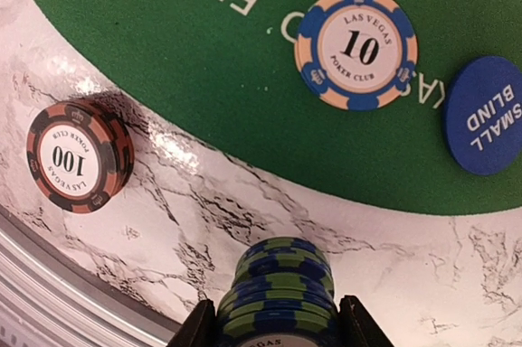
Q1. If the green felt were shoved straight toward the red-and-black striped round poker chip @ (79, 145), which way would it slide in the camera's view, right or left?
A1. Left.

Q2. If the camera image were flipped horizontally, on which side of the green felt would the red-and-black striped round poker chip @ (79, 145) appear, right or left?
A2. Right.

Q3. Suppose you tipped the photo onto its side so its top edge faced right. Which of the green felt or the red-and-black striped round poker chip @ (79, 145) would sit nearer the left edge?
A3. The red-and-black striped round poker chip.

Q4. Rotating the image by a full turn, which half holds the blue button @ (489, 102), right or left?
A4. Right.

